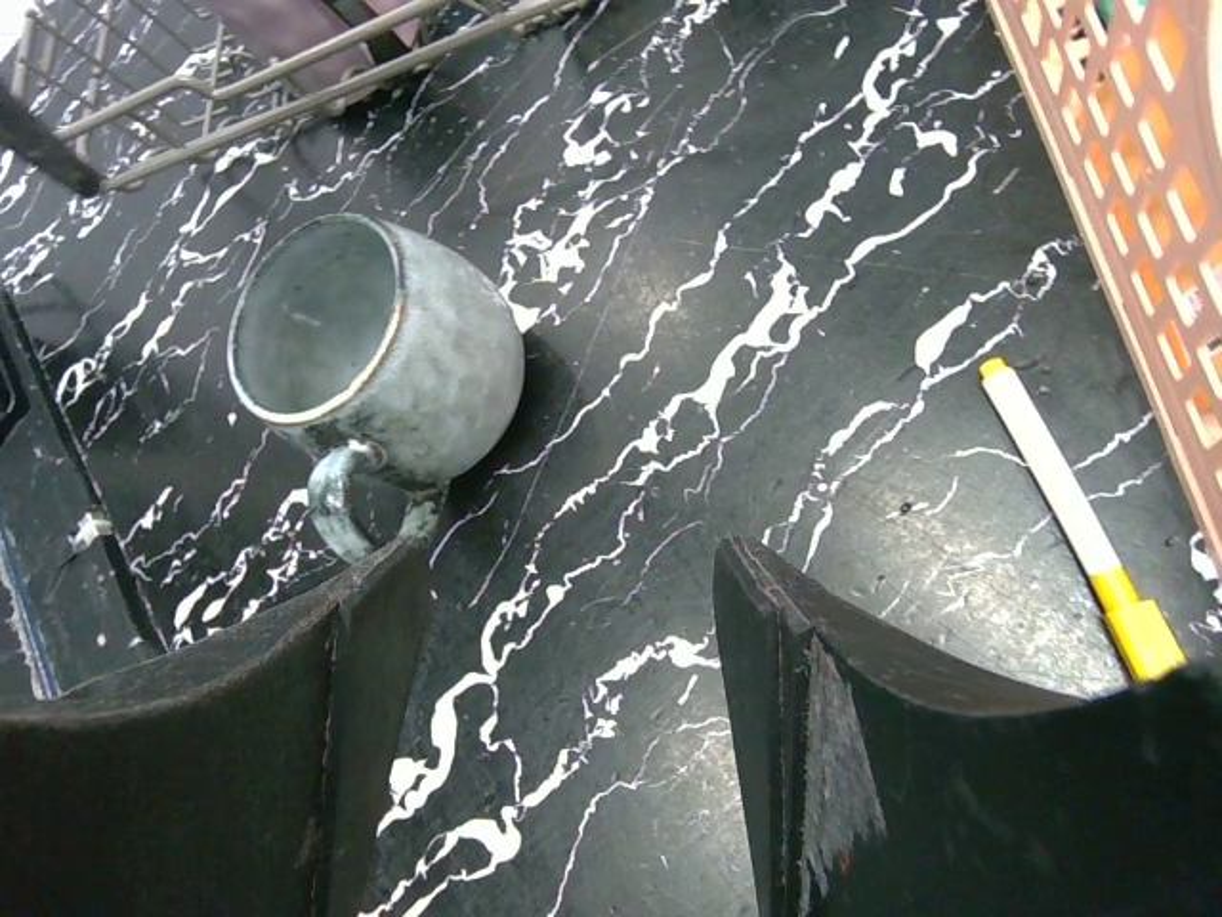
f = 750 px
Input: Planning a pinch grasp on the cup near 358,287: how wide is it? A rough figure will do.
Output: 4 in
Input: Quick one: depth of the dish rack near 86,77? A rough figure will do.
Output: 22 in
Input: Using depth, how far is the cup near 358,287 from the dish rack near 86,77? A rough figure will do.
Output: 18 in
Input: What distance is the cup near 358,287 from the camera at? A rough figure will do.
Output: 11 in
